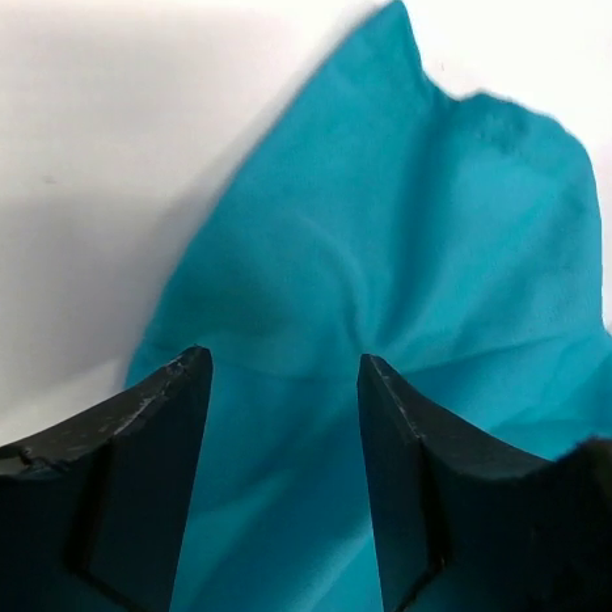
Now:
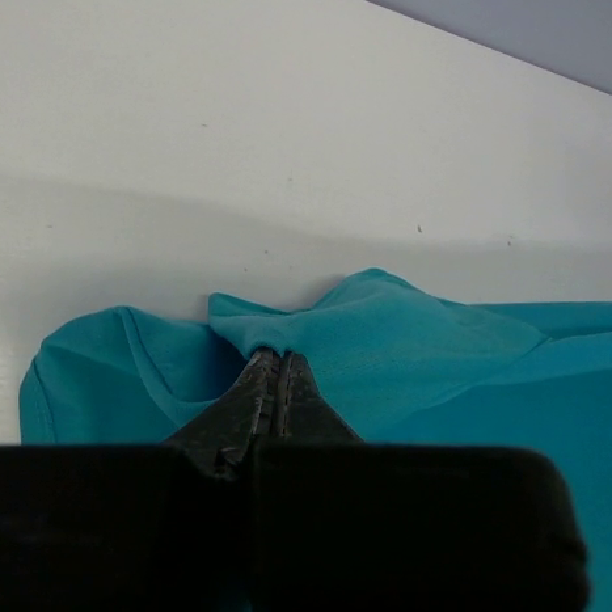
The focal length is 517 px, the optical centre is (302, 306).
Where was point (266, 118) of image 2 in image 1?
[170, 129]
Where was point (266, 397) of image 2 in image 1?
on the gripper
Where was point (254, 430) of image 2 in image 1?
on the gripper
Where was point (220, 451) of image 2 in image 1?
on the gripper
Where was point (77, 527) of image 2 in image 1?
on the gripper
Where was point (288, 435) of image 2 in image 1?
on the gripper
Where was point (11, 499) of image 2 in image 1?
on the gripper
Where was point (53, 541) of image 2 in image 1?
on the gripper
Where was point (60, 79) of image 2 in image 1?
out of view
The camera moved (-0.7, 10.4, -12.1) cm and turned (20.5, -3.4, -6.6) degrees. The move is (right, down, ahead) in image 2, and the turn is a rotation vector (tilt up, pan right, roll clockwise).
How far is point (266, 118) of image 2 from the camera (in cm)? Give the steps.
Same point in image 1: (170, 129)
Lens distortion: small
Corrected for the turn = (170, 129) rotated by (-20.5, 3.4, 6.6) degrees = (218, 310)
Parallax in y = 310 − 118 = 192 px
Pixels from centre = 310 − 306 = 4 px
Depth = (focal length × move down − pixels from centre × move ahead) / parallax = (517 × 10.4 − 4 × (-12.1)) / 192 = (5376.8 − (-48.4)) / 192 = 5425.2 / 192 = 28.3 cm
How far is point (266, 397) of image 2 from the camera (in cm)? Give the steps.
Same point in image 1: it moves with the camera, so can't triangulate
Estimated depth ≈ 10.5 cm
